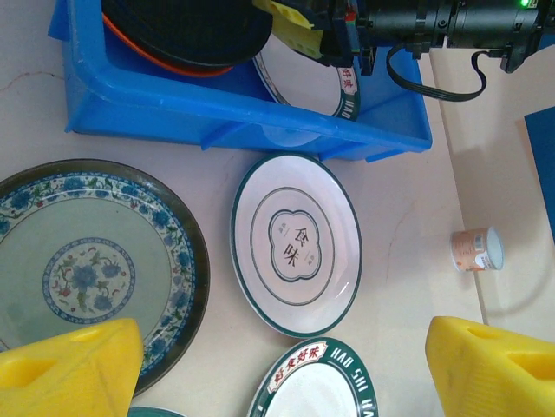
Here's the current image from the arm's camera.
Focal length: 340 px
Between the spot at pixel (181, 281) and the green-rimmed plate seen at (316, 383), the lens is nearest to the spot at pixel (181, 281).
The estimated depth of the white grey-patterned plate seen at (297, 244) from the camera is 344 mm.
The teal patterned plate seen at (87, 261) has a depth from the camera of 216 mm.
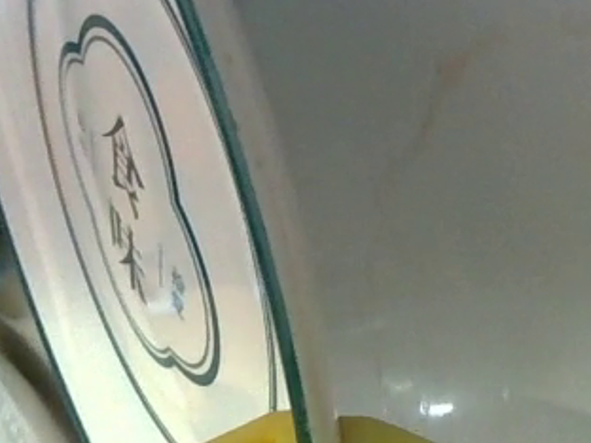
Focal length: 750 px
The estimated depth of the spot at pixel (540, 256) from the camera is 100 mm.
The spot at pixel (442, 89) has a depth from the camera of 100 mm.
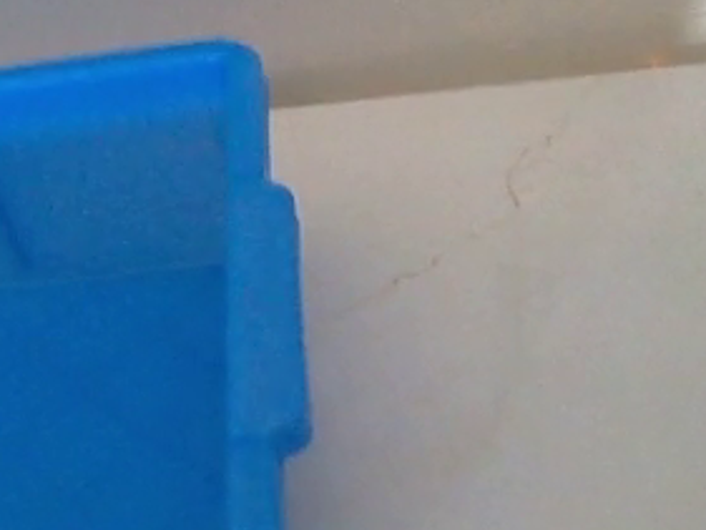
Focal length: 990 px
The estimated depth of the spot at pixel (541, 455) from the camera is 334 mm.
The spot at pixel (440, 28) has a depth from the camera of 477 mm.
